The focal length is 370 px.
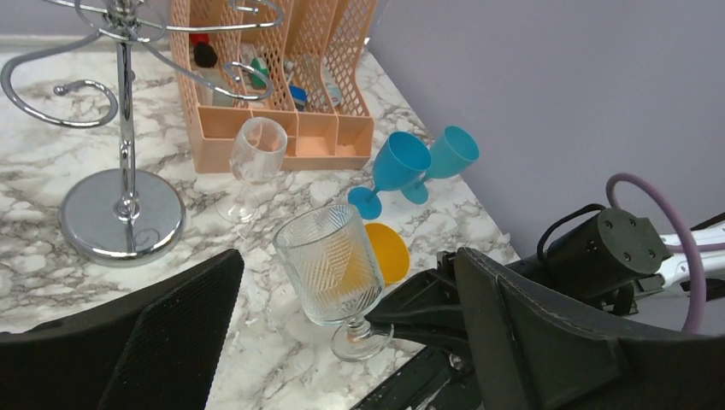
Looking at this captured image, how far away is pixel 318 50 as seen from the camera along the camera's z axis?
738mm

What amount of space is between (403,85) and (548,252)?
2.614ft

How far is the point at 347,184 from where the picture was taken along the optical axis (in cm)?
73.4

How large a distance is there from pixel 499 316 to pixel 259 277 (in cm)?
50.1

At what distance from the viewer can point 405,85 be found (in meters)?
1.026

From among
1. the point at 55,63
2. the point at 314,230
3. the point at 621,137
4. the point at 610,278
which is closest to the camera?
the point at 314,230

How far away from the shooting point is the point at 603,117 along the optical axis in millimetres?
705

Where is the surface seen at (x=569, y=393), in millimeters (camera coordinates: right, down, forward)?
(38, 35, 69)

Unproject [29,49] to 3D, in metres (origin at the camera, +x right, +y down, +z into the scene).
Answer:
(-0.523, -0.249, 0.570)

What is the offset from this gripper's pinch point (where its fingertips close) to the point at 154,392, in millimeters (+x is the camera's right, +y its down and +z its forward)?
(-43, 24, -63)

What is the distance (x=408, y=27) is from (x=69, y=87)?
0.750m

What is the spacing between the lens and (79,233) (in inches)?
17.95

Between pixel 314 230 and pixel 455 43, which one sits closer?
pixel 314 230

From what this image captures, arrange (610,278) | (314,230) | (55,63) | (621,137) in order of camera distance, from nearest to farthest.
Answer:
(314,230) → (610,278) → (55,63) → (621,137)

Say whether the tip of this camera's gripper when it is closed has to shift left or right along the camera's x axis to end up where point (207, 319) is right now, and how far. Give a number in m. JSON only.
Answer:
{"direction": "left", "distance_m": 0.042}

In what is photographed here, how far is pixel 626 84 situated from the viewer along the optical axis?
2.179 ft

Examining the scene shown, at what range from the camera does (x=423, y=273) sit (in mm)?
348

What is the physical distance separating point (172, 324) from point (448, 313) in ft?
0.779

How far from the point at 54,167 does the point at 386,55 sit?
0.818 m

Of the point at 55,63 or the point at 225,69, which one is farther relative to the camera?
the point at 225,69

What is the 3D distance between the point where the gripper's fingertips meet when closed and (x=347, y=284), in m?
0.119

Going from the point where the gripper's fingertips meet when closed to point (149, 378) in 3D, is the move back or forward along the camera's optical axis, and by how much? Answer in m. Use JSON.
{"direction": "back", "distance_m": 0.065}

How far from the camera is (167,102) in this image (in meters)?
0.635

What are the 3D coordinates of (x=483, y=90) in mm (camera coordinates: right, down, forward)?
(275, -280, 865)

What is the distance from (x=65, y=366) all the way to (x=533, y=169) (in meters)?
0.894

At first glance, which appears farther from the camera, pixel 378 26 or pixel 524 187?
pixel 378 26

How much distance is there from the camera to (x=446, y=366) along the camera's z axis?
627 mm
